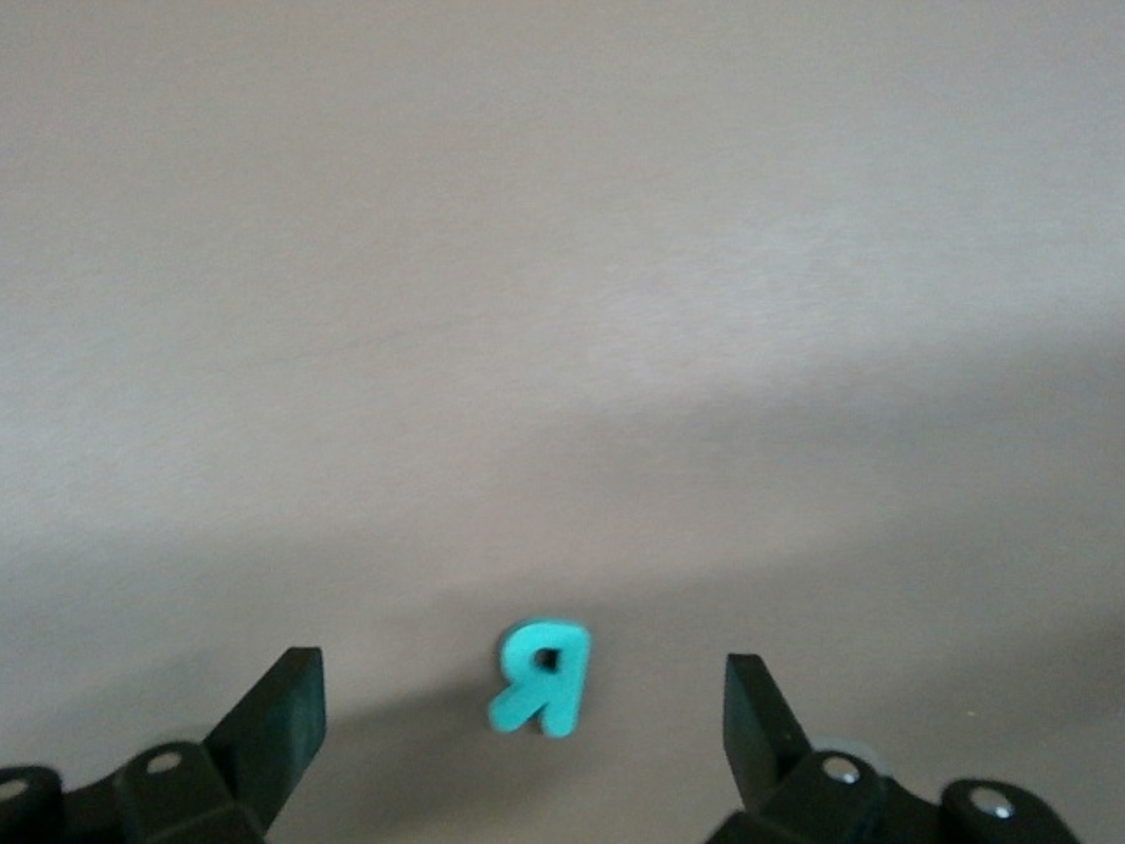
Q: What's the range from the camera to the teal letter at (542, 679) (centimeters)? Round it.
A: I'd say 21 cm.
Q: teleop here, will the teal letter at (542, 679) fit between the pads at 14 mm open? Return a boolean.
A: false
